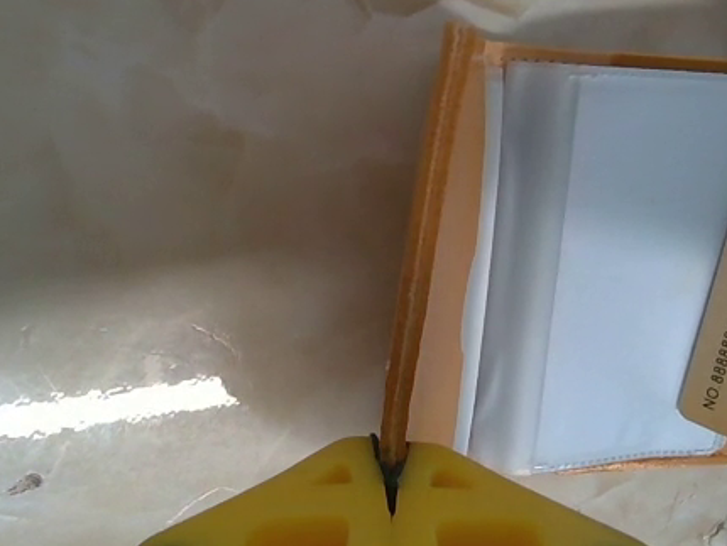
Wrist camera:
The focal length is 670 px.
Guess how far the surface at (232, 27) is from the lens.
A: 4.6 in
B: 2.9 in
A
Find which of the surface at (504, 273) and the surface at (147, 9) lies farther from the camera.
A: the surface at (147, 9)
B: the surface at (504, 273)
B
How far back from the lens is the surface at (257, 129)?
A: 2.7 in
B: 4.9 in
B
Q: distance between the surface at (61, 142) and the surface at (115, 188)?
0.5 in
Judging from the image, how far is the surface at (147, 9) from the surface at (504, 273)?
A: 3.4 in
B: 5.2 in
A
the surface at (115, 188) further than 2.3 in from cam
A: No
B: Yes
B
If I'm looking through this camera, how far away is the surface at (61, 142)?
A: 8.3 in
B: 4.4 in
B
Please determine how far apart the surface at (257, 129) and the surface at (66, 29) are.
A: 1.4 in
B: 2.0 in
A
